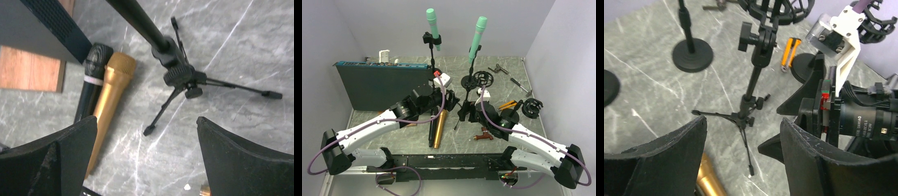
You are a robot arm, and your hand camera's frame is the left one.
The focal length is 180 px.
### Compute the distance along the gripper's forward axis from the finger tips to the wooden block seen at [29, 69]. Give it in centimeters. Digits only.
22.7

### Is the wooden block seen at [29, 69] left or right of the gripper, and by how much? Give it in centimeters. Digits only. Count right as positive.
-28.0

